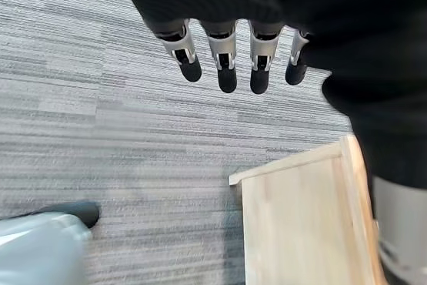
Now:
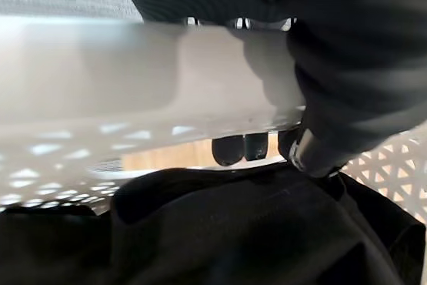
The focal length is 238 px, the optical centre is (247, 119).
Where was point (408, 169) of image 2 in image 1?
out of view
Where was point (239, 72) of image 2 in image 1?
out of view
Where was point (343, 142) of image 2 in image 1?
on the gripper
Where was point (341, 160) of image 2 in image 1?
on the gripper
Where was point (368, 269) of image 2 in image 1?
out of view
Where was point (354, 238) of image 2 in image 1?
out of view
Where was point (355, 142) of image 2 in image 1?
on the gripper
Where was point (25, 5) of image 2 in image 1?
hidden
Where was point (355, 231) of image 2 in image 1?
out of view
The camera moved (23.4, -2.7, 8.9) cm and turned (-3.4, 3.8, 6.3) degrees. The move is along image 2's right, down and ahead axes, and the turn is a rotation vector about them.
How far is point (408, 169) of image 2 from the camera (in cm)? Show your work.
Same point in image 1: out of view, so can't triangulate
Estimated depth: about 17.9 cm
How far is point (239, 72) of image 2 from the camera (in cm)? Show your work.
Same point in image 1: out of view, so can't triangulate
Estimated depth: about 6.7 cm
